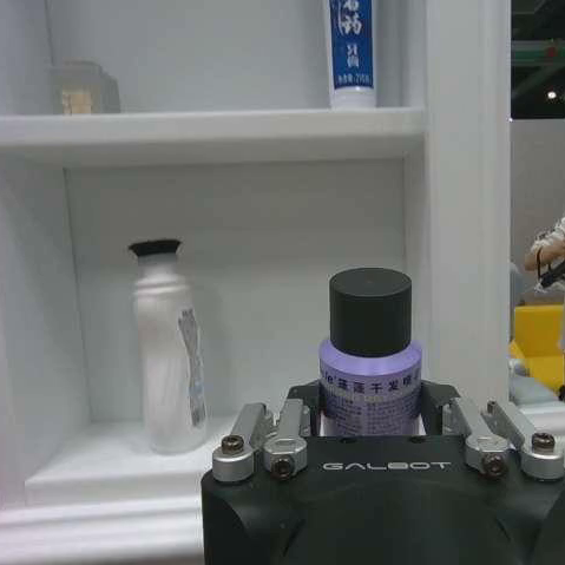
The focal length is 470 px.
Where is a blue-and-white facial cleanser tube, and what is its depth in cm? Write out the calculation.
Location: (352, 46)
Endpoints: (328, 54), (375, 54)
Span in the image = 375 - 328 = 47 px
True span ≈ 3.3 cm
Distance from the camera = focal length · true span / span in the image = 470 · 3.3 / 47 = 33.0 cm
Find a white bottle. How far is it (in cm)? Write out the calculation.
Location: (168, 347)
Endpoints: (161, 240), (177, 452)
Span in the image = √((177 - 161)² + (452 - 240)²) = 213 px
True span ≈ 14.6 cm
Distance from the camera = focal length · true span / span in the image = 470 · 14.6 / 213 = 32.2 cm
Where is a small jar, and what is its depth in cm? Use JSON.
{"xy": [81, 89], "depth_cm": 30.1}
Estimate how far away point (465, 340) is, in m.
0.281
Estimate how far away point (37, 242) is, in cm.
31.6
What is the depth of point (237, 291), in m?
0.382
